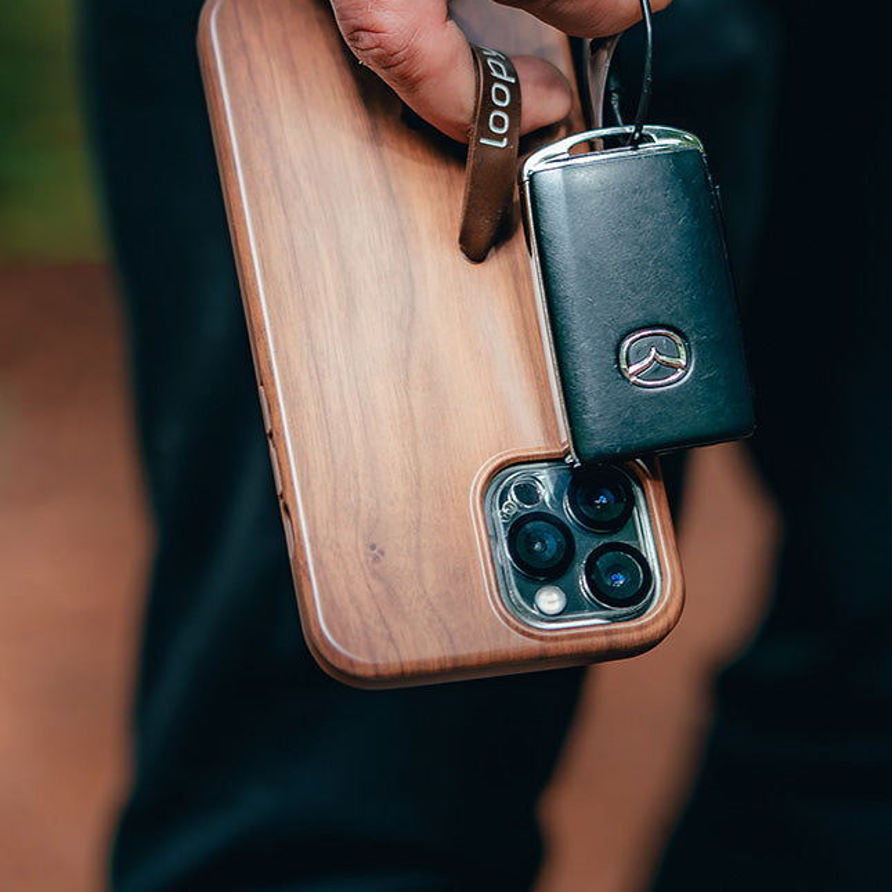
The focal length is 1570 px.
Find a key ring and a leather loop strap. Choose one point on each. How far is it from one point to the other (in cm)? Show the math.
Key ring: at (603, 64), depth ≈ 34.9 cm
Leather loop strap: at (490, 152), depth ≈ 33.3 cm
Gap across the image ≈ 3.2 cm
Depth gap = 34.9 - 33.3 = 1.6 cm
Total distance = √(gap across the image² + depth gap²) = √(3.2² + 1.6²) = 3.6 cm
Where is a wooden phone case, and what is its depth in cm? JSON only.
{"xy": [387, 350], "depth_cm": 33.9}
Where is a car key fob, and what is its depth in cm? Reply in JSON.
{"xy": [636, 292], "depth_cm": 32.3}
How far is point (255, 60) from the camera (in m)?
0.360
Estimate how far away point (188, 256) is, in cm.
43.4
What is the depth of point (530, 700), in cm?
42.0
